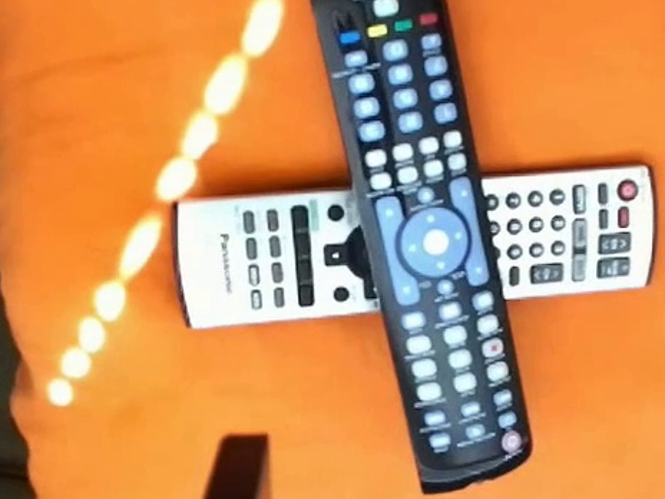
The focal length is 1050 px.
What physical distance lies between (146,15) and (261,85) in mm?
50

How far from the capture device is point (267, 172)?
0.412 metres

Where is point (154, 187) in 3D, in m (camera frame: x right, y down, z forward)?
(-0.070, -0.024, 0.416)

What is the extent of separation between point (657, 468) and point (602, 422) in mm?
37

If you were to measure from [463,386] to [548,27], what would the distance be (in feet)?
0.454

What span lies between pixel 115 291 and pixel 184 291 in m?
0.039

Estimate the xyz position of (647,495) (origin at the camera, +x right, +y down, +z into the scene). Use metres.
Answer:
(0.143, 0.112, 0.468)

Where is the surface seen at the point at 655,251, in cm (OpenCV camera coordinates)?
(13.0, 0.1, 42.1)

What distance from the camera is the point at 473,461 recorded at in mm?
397

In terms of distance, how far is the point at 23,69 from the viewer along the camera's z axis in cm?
42.2

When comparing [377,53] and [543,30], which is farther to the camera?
[543,30]

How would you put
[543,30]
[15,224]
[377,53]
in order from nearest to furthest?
[377,53] < [543,30] < [15,224]

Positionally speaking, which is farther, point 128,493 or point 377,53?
point 128,493

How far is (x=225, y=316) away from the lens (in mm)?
409

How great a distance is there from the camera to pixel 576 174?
0.411 metres

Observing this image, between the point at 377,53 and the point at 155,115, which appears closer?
the point at 377,53

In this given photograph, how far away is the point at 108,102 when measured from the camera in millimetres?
413

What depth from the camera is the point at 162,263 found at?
42.2cm

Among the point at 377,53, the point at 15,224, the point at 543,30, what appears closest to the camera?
the point at 377,53

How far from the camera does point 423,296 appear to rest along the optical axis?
1.257 ft

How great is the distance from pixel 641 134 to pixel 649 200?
0.026 m

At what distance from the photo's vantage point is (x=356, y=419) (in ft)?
1.452

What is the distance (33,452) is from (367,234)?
0.208m
